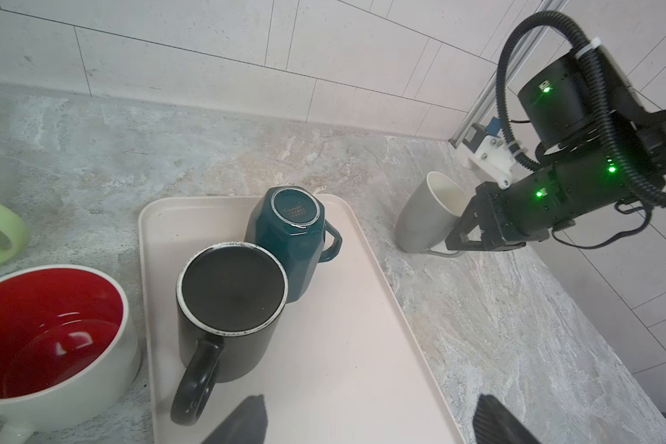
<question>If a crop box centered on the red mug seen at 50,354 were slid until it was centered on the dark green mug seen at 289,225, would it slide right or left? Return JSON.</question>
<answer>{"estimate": "right"}</answer>
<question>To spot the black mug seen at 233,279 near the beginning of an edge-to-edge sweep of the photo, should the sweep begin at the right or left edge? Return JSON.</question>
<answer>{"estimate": "left"}</answer>
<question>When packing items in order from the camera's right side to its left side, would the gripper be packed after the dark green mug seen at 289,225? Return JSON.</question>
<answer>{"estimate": "no"}</answer>
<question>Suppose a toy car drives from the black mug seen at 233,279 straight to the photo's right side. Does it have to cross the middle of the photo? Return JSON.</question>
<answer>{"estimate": "yes"}</answer>
